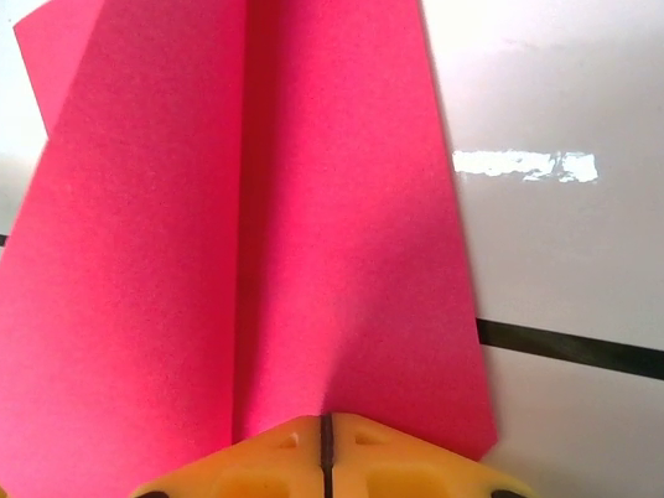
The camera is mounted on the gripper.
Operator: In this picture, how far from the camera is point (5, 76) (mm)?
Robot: 128mm.
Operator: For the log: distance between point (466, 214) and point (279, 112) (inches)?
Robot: 1.3in.
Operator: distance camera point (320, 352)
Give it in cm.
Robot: 8.6cm.
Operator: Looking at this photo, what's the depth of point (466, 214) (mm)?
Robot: 71mm.
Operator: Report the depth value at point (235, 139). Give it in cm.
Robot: 8.1cm.
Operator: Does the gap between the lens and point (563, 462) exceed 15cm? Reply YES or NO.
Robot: NO.
